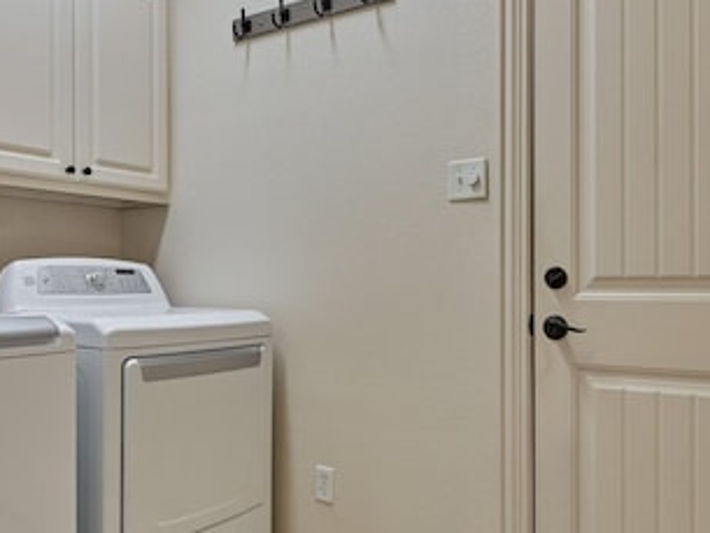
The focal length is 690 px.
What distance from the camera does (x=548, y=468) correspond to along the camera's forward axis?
1868 millimetres

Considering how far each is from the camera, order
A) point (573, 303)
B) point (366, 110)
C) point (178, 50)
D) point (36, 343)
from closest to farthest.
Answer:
1. point (36, 343)
2. point (573, 303)
3. point (366, 110)
4. point (178, 50)

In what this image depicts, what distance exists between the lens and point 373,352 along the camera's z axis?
216 centimetres

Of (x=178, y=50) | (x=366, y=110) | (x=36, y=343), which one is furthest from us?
(x=178, y=50)

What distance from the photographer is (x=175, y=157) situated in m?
2.63

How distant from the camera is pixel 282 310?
2.35 metres

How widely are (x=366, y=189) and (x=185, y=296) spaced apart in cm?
87

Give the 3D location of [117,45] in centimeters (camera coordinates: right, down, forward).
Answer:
(-84, -78, 245)

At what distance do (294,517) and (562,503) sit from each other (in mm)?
915

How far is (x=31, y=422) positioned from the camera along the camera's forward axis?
5.08 ft

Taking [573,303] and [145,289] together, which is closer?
[573,303]

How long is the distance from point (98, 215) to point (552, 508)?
1993 millimetres

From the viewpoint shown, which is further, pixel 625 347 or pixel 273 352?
pixel 273 352

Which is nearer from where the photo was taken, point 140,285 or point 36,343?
point 36,343

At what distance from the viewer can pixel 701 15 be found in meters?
1.70

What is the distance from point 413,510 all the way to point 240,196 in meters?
1.21

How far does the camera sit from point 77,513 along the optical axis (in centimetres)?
181

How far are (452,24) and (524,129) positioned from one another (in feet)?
1.29

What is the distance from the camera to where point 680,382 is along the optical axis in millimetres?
1717

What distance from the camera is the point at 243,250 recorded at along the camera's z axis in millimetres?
2446

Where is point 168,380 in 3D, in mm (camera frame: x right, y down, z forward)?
(-522, 320, 1917)

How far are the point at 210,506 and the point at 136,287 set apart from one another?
0.82m

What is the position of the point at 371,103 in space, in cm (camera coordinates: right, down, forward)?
(5, -50, 217)
